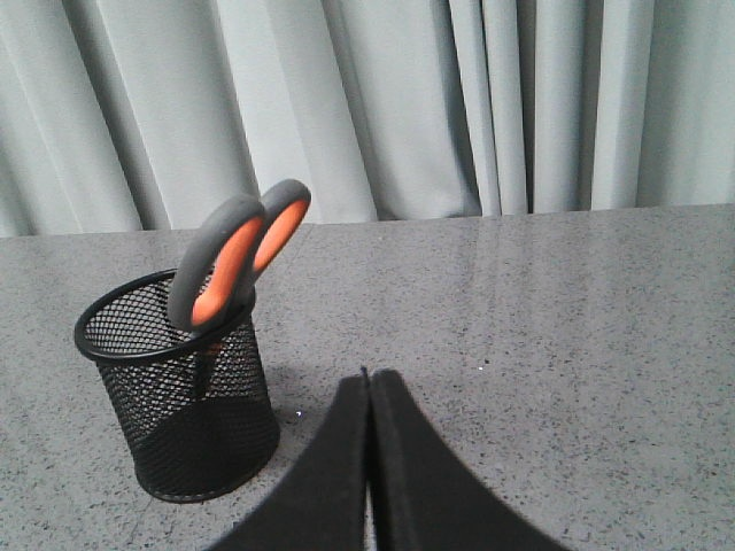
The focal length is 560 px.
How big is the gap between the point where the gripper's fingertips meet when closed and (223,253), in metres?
0.13

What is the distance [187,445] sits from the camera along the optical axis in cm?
27.9

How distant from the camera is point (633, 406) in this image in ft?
1.05

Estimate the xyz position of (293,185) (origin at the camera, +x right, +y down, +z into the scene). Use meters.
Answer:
(-0.033, -0.034, 0.241)

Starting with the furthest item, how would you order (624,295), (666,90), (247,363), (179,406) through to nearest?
(666,90) > (624,295) > (247,363) > (179,406)

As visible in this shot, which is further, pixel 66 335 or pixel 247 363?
pixel 66 335

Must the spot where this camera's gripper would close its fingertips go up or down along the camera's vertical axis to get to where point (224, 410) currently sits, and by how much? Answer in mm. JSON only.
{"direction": "down", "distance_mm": 41}

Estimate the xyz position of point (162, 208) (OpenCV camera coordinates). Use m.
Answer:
(-0.251, -0.067, 0.679)

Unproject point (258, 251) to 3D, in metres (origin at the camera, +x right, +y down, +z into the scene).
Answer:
(-0.052, -0.005, 0.262)

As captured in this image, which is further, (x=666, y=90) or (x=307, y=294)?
(x=666, y=90)

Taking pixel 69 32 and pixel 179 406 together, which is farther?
pixel 69 32

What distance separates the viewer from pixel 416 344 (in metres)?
0.40

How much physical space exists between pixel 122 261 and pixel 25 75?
0.718 ft

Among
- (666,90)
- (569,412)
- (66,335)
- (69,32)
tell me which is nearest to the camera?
(569,412)

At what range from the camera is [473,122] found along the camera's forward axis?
57.4 cm

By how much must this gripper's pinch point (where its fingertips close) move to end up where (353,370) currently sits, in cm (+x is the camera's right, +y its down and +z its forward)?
(-1.3, 4.0, 26.3)

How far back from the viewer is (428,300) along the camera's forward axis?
45.3cm

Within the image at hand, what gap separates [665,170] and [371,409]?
1.930 ft

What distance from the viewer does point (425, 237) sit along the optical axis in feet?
1.84

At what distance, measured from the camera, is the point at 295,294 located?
19.14 inches

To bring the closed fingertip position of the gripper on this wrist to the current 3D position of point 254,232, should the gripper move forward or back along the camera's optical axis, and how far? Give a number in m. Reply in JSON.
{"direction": "forward", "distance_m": 0.099}

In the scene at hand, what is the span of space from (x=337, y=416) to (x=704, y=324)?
37.0 centimetres

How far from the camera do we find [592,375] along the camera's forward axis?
1.143 feet

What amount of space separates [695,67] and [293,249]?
419 millimetres

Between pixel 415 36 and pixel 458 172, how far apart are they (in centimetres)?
14.9

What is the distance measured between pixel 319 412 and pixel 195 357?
111 mm

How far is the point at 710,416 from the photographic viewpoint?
308 millimetres
